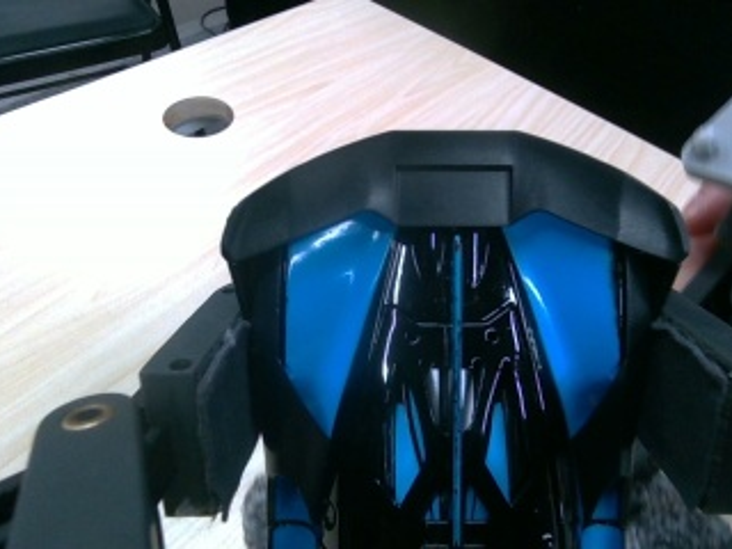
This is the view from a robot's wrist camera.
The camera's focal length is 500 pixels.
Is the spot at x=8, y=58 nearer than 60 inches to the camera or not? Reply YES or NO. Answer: YES
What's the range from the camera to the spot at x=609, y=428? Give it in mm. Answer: 71 millimeters
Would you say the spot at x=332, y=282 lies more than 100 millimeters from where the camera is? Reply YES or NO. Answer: NO
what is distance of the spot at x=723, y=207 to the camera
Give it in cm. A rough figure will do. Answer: 13 centimeters
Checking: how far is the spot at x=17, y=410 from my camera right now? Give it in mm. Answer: 231 millimeters
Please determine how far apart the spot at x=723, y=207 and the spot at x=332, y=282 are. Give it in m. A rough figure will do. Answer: 0.12 meters
